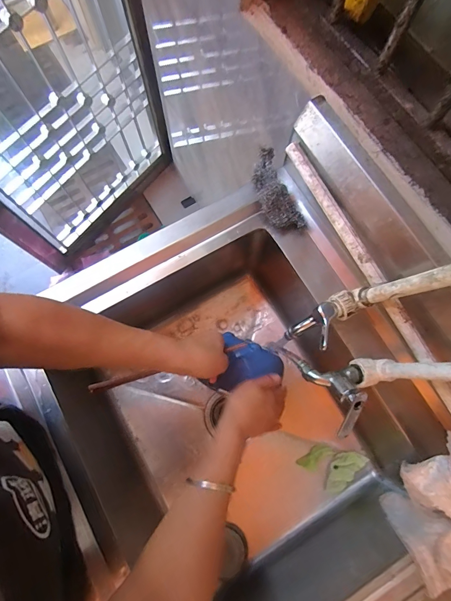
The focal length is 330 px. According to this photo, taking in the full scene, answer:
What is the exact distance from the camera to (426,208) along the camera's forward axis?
0.44 m

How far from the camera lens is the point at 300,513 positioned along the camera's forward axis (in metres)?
0.64

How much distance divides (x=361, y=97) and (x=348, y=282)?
0.27 m

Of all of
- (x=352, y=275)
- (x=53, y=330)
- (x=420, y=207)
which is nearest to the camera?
(x=53, y=330)

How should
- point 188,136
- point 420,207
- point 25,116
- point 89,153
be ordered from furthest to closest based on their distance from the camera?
point 188,136 → point 89,153 → point 25,116 → point 420,207

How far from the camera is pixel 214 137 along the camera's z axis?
1.38 meters

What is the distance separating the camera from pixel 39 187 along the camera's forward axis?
99.4 centimetres

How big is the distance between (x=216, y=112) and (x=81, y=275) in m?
1.04

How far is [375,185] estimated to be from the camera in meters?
0.42

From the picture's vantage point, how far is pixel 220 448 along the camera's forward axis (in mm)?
427

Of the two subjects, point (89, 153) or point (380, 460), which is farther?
point (89, 153)

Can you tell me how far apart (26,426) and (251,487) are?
1.426 feet

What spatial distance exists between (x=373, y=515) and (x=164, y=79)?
1295 millimetres

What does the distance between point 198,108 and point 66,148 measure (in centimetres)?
52.5

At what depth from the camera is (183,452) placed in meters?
0.67

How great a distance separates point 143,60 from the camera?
0.99 metres

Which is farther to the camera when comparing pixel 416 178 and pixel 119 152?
pixel 119 152

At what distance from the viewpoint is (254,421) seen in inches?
18.13

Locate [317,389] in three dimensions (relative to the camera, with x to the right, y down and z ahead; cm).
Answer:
(19.7, 19.0, 70.3)

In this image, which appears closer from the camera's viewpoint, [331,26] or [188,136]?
[331,26]

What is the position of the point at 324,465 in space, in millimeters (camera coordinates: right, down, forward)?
(199, 332, 665)

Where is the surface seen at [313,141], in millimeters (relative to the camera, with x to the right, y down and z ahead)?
(124, -222, 463)

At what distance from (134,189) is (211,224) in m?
0.96
